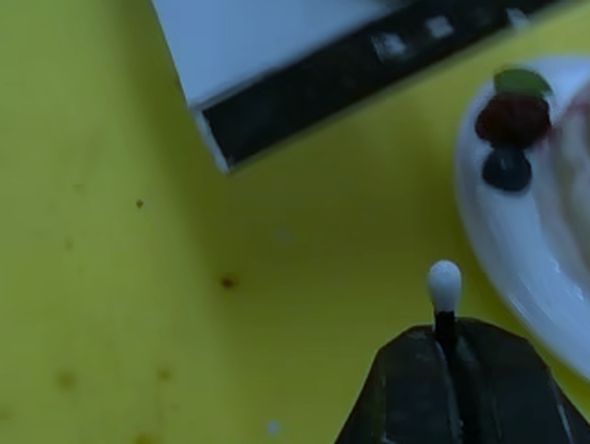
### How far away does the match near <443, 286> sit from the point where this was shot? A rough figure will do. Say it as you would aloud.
ten centimetres

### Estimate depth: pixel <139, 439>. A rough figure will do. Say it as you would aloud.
fifteen centimetres

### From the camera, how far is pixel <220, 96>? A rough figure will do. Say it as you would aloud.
twelve centimetres

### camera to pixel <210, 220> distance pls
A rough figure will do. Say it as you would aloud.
eighteen centimetres

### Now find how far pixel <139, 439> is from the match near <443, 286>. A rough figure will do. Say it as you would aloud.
eight centimetres

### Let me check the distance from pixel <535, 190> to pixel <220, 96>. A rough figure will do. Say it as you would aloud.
eleven centimetres

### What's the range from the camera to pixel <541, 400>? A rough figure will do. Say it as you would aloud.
seven centimetres

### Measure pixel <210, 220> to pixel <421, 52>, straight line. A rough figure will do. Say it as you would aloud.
eight centimetres

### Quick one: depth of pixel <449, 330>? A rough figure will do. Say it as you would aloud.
nine centimetres

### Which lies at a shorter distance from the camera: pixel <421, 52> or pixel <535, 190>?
pixel <421, 52>

